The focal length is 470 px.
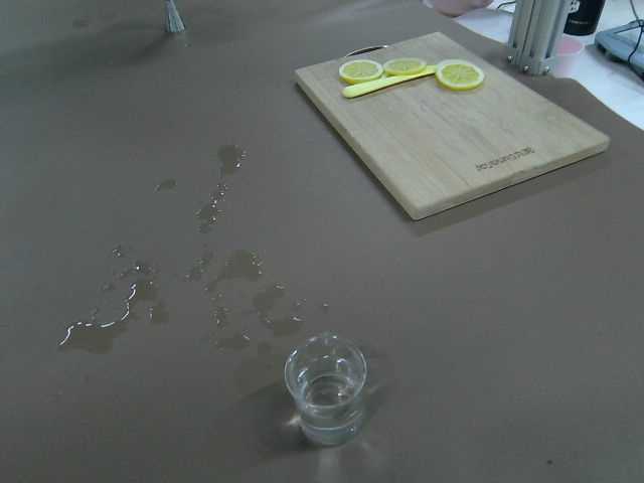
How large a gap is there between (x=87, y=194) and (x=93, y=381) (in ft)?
0.802

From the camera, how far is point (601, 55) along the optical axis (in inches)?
33.96

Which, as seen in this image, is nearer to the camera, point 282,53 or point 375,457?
point 375,457

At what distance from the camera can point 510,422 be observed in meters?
0.313

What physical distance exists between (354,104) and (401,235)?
0.717 feet

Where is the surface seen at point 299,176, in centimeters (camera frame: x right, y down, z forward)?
(-2.6, -7.0, 51.4)

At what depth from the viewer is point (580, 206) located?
0.449 metres

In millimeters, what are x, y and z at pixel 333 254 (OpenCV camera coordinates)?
(9, 13, 430)

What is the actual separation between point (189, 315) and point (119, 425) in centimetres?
9.8

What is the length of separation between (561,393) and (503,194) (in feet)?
0.695

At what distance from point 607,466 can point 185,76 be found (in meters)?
0.687

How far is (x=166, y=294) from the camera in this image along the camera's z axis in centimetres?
41.1

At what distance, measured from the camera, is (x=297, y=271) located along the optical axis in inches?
16.50

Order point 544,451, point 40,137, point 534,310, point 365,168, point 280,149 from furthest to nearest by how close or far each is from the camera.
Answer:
point 40,137, point 280,149, point 365,168, point 534,310, point 544,451

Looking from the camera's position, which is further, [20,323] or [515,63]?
[515,63]

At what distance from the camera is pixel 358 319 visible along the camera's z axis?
379mm

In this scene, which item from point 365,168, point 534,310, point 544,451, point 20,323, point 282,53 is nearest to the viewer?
point 544,451

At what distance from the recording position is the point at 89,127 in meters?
0.621

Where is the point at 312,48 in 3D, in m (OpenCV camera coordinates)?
(-0.017, -0.303, 0.738)

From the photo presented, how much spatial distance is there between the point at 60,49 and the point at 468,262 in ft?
2.611

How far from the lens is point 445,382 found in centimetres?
33.6

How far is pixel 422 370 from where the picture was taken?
1.128 ft
